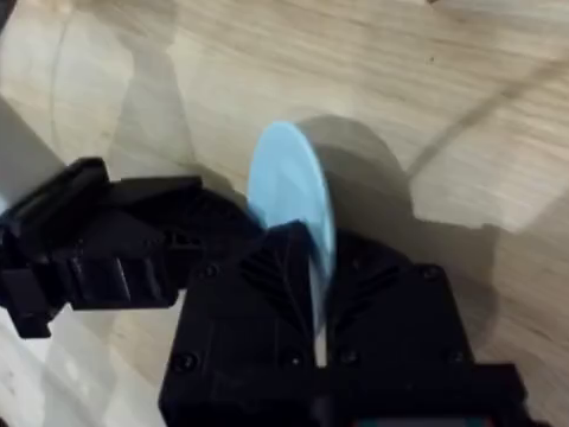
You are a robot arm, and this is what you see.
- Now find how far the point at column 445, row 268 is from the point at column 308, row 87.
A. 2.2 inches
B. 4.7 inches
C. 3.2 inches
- B
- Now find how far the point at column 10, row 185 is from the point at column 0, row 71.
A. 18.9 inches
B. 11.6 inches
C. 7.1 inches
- B
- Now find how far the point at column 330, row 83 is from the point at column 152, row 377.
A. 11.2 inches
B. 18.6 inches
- A
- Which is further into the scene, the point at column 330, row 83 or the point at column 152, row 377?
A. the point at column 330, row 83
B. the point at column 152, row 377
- B
